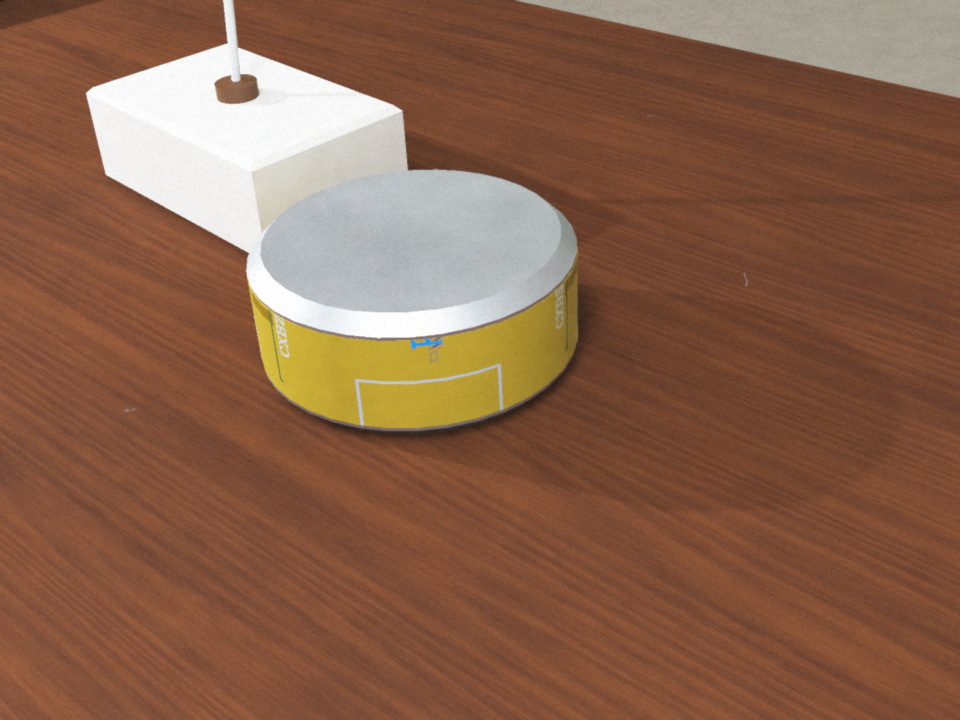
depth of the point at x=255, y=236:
367 millimetres
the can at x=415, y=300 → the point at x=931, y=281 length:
157 millimetres
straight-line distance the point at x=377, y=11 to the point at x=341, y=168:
223 millimetres
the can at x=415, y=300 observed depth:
282 millimetres
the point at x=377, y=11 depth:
573 millimetres
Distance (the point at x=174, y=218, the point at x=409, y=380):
155 millimetres
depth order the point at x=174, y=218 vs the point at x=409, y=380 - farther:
The point at x=174, y=218
